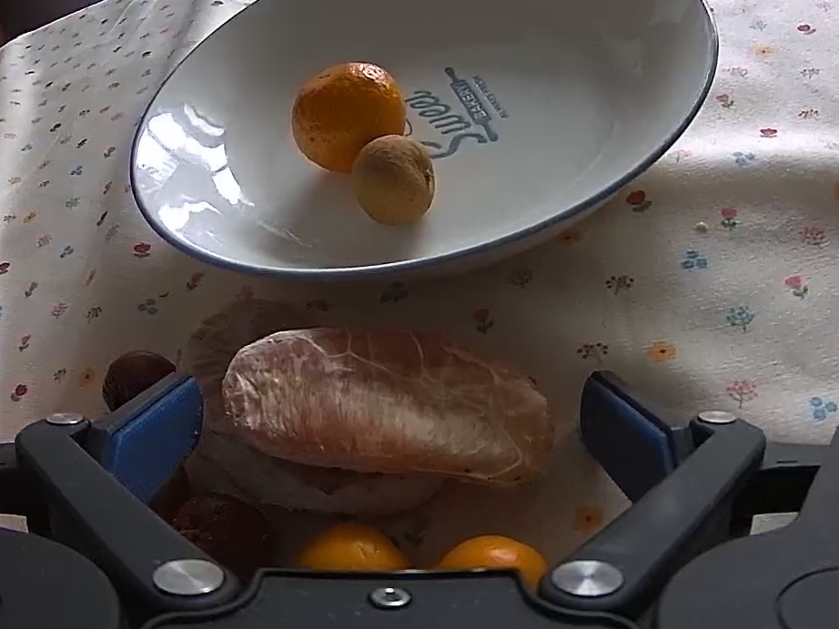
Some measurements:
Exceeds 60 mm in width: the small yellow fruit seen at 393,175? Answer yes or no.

no

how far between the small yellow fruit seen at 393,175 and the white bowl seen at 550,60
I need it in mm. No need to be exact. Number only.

94

